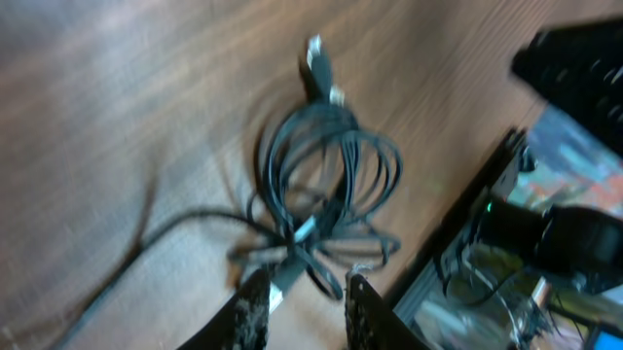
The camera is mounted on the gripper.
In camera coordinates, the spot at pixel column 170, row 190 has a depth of 0.17 m.
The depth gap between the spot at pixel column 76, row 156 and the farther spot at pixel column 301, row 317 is 0.15 m.
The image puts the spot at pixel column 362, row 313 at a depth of 0.07 m.
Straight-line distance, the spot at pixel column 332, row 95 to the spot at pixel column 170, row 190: 0.12 m.
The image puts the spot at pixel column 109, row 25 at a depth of 0.13 m.
